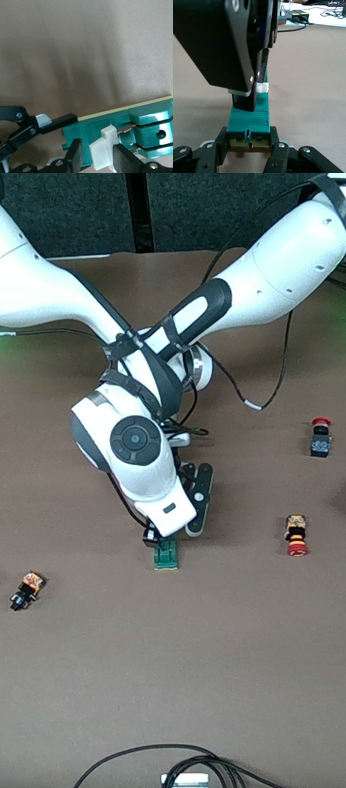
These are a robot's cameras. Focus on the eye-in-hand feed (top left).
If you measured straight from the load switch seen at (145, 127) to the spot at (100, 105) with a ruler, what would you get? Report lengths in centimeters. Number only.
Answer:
6.3
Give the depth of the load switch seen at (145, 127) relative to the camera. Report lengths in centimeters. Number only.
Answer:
15.0
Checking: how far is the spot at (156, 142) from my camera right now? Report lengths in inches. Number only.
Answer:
5.8
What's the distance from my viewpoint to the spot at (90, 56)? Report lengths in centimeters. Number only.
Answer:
19.6
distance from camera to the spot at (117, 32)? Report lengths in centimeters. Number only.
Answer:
18.9
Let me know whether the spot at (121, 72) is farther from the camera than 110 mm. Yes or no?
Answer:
yes
